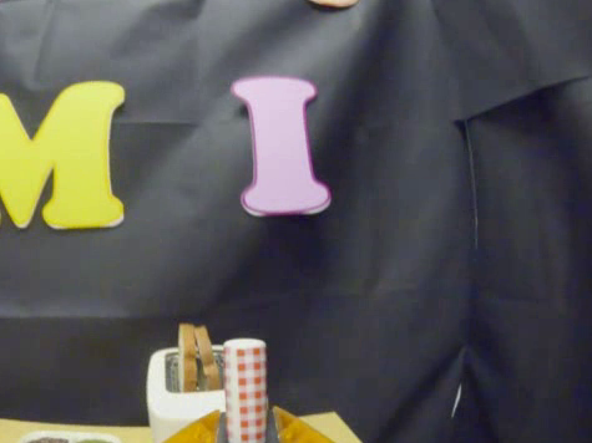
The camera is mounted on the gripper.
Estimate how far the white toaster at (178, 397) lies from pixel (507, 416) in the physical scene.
Approx. 661 mm.
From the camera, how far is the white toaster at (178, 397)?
Approx. 372 mm.
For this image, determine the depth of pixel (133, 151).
Approx. 674 mm.
